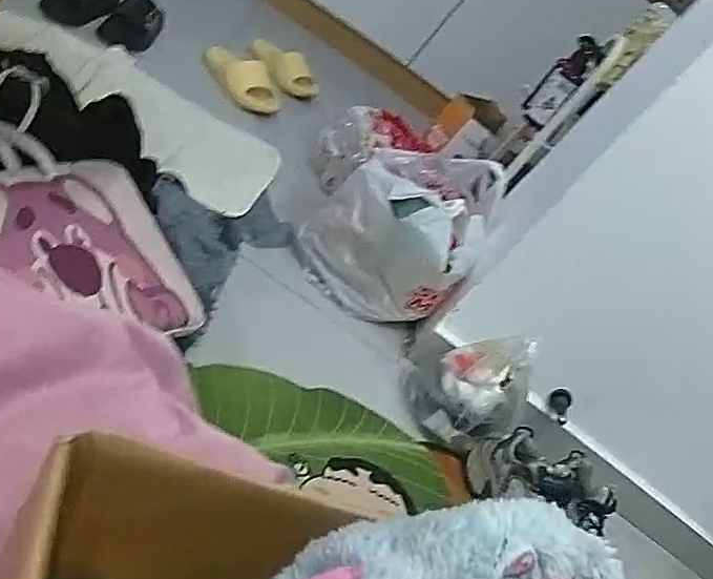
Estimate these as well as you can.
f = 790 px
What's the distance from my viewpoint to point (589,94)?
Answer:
Depth: 1.37 metres.
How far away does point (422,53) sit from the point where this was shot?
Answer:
2.34 metres.
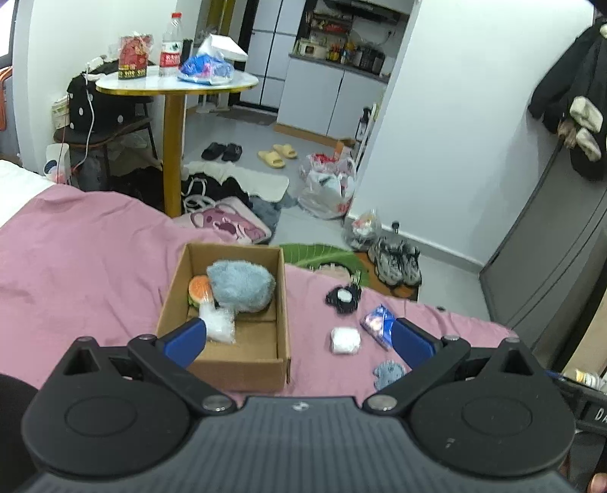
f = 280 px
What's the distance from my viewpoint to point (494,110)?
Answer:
Depth: 0.94 metres.
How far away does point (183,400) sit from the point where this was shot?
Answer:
0.06 metres.
